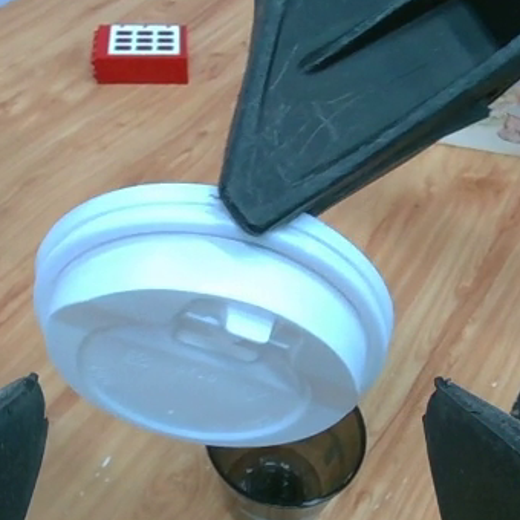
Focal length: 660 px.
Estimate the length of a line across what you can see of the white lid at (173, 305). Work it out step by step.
Real size ≈ 8.5 cm
Opposite edges: (36, 264), (381, 368)
Apparent size = √((381 − 36)² + (368 − 264)²) = 360 px
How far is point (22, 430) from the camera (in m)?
0.13
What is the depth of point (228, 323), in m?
0.14
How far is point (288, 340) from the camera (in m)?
0.14
